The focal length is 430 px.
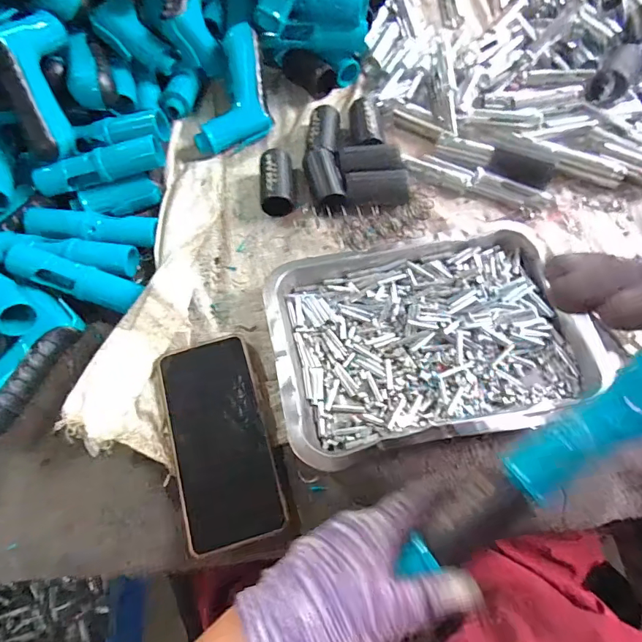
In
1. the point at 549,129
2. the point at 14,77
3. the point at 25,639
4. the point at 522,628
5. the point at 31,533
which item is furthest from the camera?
the point at 25,639

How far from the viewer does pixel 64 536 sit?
32.9 centimetres

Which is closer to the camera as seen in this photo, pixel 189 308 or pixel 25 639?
pixel 189 308

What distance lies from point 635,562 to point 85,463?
649 mm

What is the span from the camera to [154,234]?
423mm

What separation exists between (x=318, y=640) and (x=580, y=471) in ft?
0.776

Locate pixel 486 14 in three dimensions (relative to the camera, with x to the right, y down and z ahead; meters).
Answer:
(0.215, -0.398, 0.562)

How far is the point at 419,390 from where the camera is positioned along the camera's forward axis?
14.01 inches

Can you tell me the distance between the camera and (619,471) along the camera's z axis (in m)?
0.338

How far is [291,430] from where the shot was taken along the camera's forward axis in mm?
316

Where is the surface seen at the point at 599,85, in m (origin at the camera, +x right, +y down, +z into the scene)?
(0.292, -0.246, 0.453)

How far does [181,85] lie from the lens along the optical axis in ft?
1.581

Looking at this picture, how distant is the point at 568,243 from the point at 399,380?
0.727 ft

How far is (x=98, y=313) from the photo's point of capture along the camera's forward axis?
1.362 ft

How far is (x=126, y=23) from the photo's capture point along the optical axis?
44.7 centimetres

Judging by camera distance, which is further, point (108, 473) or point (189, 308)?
point (189, 308)

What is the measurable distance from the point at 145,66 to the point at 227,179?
0.153m

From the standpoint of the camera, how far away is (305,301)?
386mm

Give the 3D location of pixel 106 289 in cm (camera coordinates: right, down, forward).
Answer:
(-19.2, -2.8, 38.6)

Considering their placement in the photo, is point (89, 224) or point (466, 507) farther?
point (89, 224)

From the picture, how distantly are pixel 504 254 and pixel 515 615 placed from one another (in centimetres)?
28.4

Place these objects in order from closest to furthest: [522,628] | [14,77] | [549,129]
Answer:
[522,628] → [14,77] → [549,129]

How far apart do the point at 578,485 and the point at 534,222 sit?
250mm
